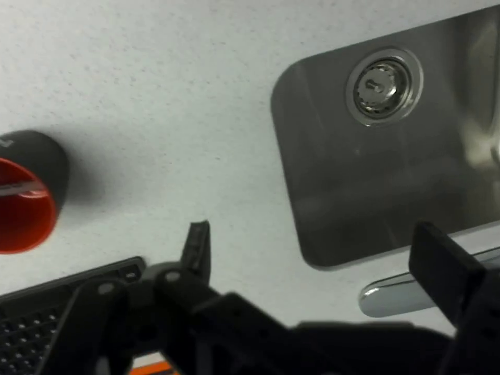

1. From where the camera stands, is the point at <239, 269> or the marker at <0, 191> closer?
marker at <0, 191>
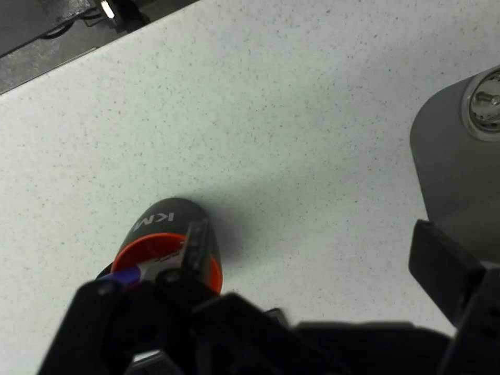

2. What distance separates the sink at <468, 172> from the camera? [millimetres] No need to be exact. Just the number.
442
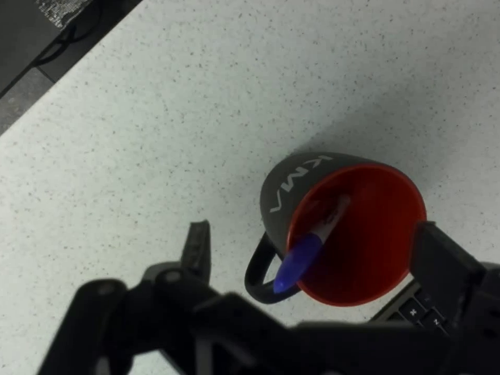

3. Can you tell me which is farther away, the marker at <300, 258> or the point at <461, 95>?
point at <461, 95>
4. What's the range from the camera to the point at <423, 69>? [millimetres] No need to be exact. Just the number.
304
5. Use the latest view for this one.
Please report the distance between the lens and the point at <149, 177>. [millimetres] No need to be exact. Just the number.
272
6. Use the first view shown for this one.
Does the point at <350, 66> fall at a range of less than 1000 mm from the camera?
yes
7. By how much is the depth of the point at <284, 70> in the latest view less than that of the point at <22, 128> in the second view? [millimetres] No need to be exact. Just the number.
57
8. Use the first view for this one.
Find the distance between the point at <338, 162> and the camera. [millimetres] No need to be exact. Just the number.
476
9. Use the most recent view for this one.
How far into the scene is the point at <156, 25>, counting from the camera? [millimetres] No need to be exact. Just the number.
248
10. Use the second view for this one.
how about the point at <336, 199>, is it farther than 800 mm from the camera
no
